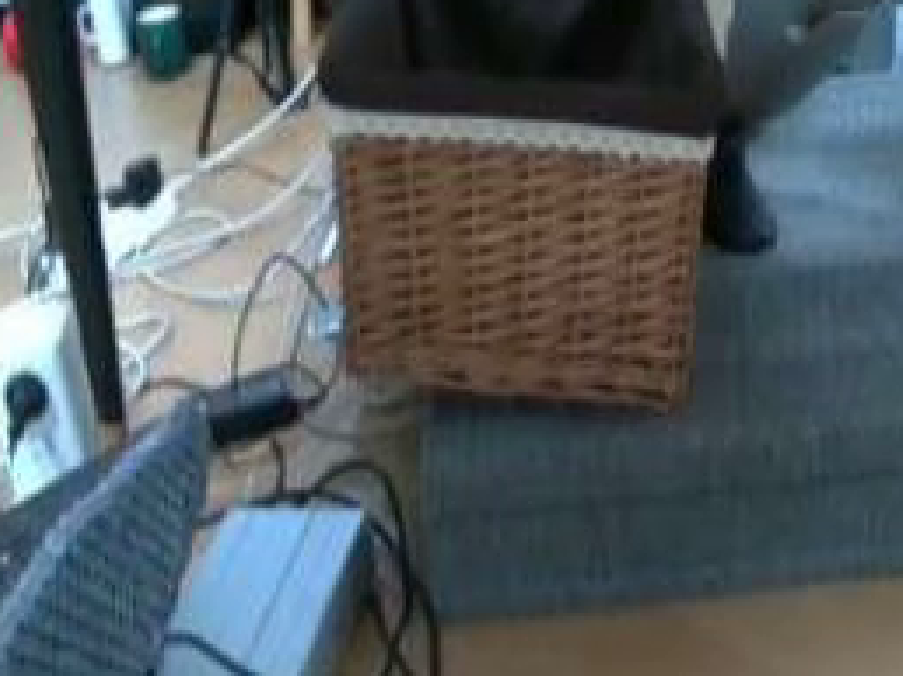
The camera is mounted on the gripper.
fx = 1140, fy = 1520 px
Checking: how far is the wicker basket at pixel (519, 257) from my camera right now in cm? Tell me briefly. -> Looks like 93.2 cm.
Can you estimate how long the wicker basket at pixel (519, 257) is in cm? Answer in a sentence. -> That's around 29.0 cm.
